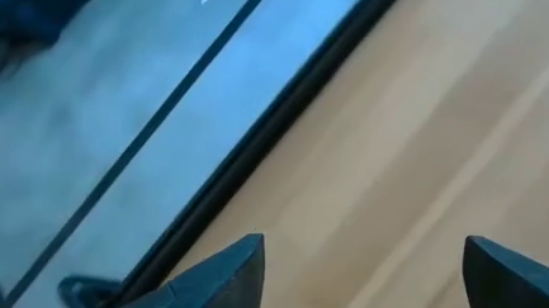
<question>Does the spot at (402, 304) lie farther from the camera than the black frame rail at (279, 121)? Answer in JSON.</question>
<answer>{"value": false}</answer>
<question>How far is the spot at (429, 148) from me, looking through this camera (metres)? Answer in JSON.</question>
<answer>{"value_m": 0.307}</answer>
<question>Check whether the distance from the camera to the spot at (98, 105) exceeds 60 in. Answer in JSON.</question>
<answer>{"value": true}</answer>
